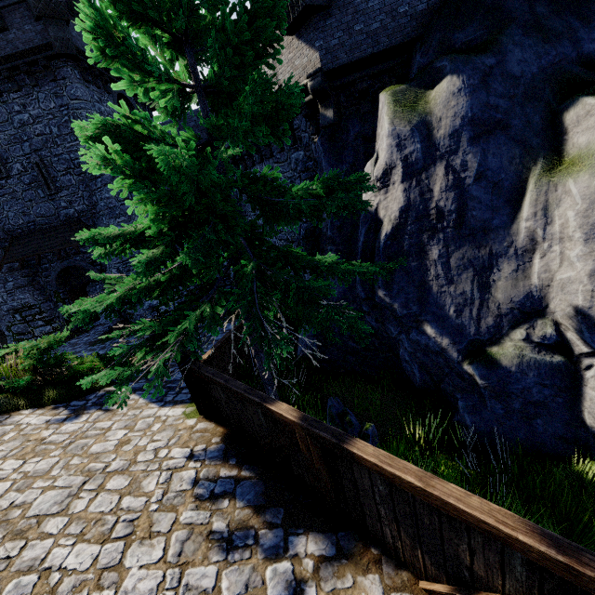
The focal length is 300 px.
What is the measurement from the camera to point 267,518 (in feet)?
12.7

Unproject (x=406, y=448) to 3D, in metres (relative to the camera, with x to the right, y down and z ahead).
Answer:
(2.26, 3.13, 6.16)

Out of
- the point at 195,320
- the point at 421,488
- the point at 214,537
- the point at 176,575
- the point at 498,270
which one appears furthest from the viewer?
the point at 498,270

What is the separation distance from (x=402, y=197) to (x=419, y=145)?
115cm

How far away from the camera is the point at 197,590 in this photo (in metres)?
3.16

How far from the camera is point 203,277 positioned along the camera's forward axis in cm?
630

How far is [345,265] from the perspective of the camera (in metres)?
6.06

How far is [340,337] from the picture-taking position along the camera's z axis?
924 centimetres

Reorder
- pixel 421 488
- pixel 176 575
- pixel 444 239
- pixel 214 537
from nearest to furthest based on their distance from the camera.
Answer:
1. pixel 421 488
2. pixel 176 575
3. pixel 214 537
4. pixel 444 239

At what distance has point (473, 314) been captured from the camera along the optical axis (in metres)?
6.06

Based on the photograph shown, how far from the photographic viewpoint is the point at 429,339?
6.54 metres

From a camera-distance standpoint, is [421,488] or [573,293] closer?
[421,488]

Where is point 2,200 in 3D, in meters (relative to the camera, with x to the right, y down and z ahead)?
(-16.91, -5.57, 17.05)

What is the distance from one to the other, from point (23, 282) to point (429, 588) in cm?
2394

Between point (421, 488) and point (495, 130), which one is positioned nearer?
point (421, 488)

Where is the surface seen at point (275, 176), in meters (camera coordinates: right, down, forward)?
(-0.40, -2.25, 5.51)

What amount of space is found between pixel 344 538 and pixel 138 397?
5.57 m

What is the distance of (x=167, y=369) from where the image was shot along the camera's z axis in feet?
14.4

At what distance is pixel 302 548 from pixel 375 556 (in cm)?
83

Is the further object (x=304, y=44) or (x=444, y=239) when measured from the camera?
(x=304, y=44)

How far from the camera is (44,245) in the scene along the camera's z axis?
56.4 ft

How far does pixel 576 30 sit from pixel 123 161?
9.00 m

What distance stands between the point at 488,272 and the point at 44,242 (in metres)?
21.9
